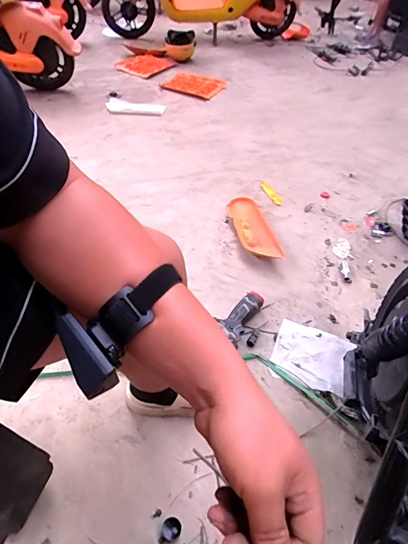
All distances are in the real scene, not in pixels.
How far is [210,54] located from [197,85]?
51.6cm

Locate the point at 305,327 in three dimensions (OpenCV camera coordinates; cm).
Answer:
(28.8, 15.8, 101.0)

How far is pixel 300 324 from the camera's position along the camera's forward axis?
1018 millimetres

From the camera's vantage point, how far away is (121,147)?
5.859ft

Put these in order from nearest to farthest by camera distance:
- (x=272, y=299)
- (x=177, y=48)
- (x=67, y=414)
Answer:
(x=67, y=414), (x=272, y=299), (x=177, y=48)

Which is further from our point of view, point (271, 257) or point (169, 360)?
point (271, 257)

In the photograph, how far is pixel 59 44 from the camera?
1.77m

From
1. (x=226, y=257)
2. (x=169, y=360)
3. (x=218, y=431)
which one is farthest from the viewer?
(x=226, y=257)

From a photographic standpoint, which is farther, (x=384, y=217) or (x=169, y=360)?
(x=384, y=217)

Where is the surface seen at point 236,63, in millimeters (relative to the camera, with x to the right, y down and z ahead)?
(205, -1317, 2249)

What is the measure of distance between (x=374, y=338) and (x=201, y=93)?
5.950 feet

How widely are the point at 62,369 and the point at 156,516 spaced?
39.3 centimetres

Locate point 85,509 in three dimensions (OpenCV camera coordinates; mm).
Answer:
(-232, 464, 695)

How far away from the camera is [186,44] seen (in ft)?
7.25

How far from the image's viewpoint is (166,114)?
1.81 m

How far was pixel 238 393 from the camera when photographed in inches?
10.25

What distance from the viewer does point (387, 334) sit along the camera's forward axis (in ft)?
1.74

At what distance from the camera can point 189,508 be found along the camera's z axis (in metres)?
0.71

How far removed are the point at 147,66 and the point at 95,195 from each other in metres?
2.33

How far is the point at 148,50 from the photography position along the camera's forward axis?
236.7cm

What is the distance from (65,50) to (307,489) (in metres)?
2.15

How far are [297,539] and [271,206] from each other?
4.205 ft

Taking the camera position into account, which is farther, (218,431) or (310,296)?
(310,296)
